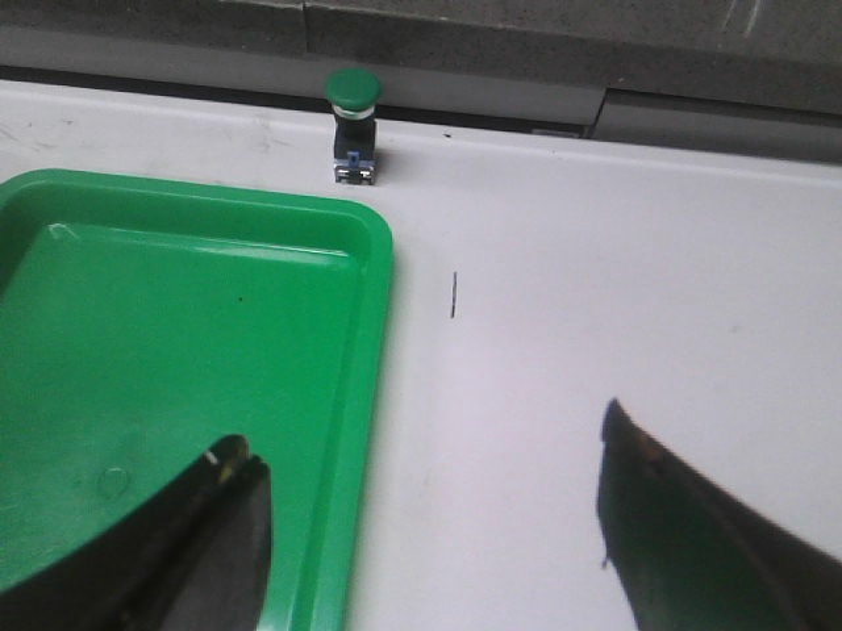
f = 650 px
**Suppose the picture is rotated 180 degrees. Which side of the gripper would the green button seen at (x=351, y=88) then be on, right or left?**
right

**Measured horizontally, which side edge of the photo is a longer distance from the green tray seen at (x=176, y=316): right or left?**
right

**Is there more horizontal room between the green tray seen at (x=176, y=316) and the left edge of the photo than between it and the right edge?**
no

